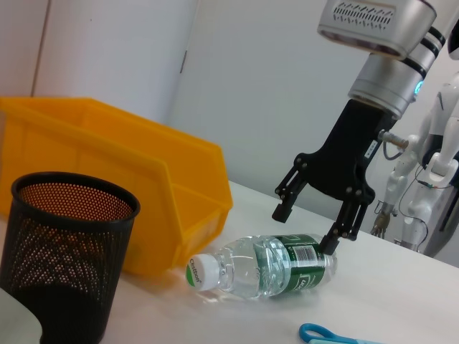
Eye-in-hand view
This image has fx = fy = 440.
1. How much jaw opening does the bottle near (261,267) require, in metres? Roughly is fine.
0.06m
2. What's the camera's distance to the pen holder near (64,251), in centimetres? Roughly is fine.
27cm
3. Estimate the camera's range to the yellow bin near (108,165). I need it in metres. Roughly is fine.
0.39m
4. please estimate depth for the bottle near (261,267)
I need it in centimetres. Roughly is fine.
42cm
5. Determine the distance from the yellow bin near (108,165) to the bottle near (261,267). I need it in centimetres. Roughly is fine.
17cm
